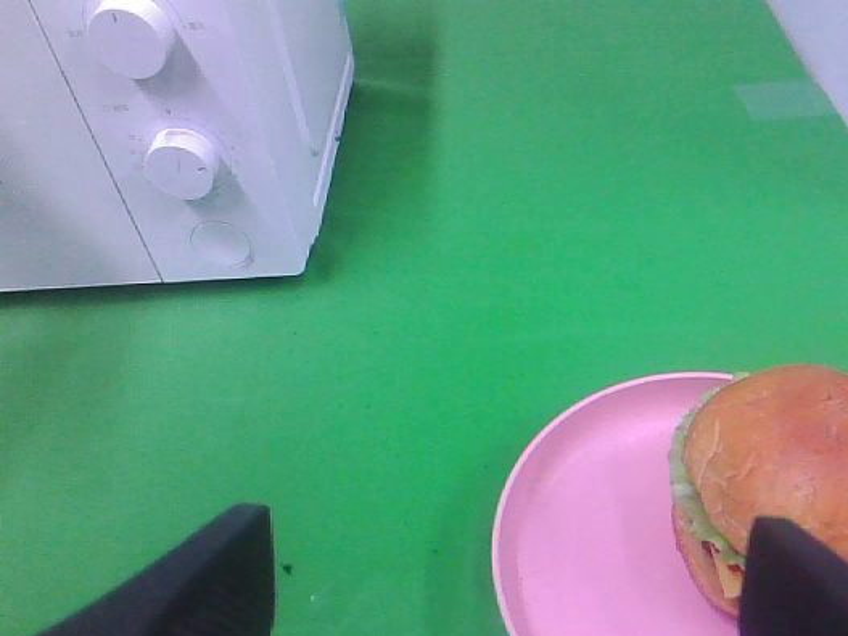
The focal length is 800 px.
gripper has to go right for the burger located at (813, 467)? yep
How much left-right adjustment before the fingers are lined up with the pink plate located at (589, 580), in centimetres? 4.0 cm to the right, roughly.
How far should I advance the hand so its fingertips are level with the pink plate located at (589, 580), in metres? 0.221 m in the pointing direction.
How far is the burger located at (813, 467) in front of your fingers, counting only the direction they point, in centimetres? 17.2 cm ahead.
